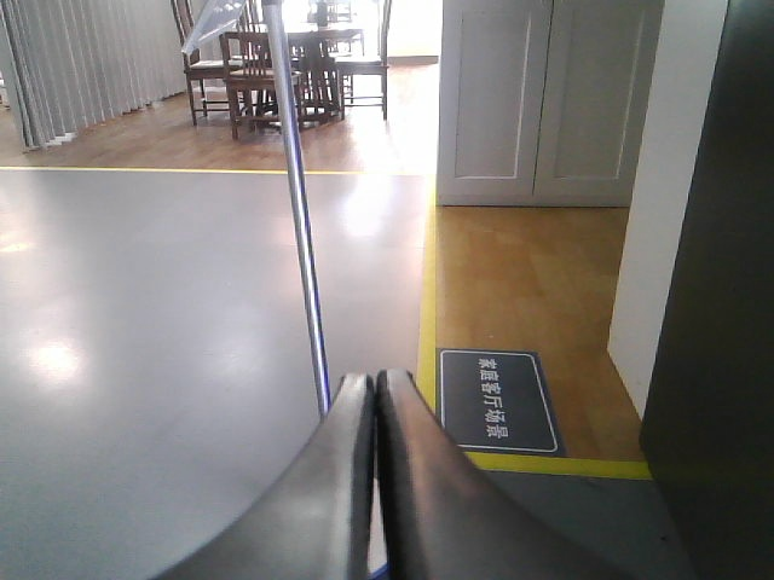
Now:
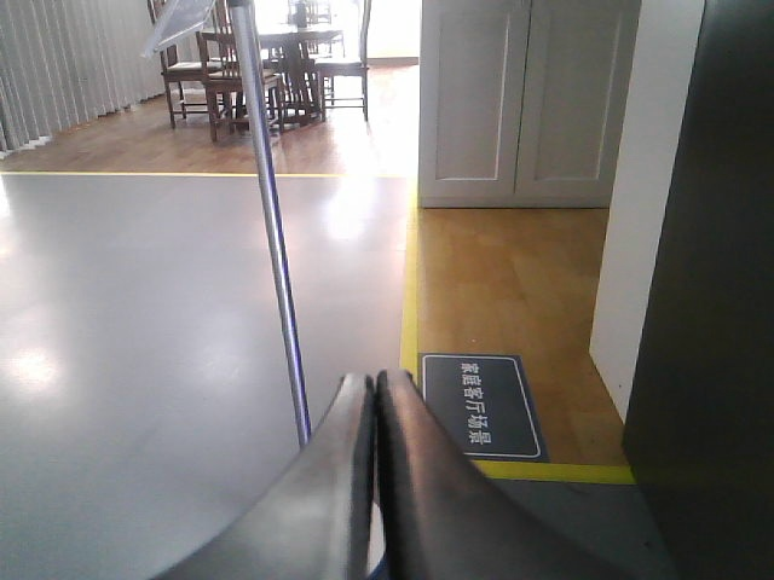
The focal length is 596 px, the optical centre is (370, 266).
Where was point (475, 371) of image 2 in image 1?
[493, 367]
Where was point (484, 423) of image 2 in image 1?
[501, 418]
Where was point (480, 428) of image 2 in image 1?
[498, 422]
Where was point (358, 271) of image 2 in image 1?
[377, 267]
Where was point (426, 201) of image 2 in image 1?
[444, 199]
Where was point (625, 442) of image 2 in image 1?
[643, 438]
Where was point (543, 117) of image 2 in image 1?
[563, 116]
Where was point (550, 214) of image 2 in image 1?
[569, 213]
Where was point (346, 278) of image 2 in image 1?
[365, 274]
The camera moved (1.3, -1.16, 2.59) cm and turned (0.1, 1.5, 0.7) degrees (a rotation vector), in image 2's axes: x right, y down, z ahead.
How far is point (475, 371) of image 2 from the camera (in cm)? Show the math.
Match in image 1: (493, 367)
Lens distortion: small
With the camera's turn undone = (493, 367) rotated by (-0.1, -1.5, -0.7) degrees = (478, 366)
Parallax in y = 366 − 371 = -5 px, too small to triangulate
Estimated depth ≈ 169.8 cm
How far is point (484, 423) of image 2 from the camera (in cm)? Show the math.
Match in image 1: (501, 418)
Lens distortion: small
With the camera's turn undone = (501, 418) rotated by (-0.1, -1.5, -0.7) degrees = (487, 417)
Parallax in y = 417 − 423 = -6 px, too small to triangulate
Estimated depth ≈ 149.5 cm
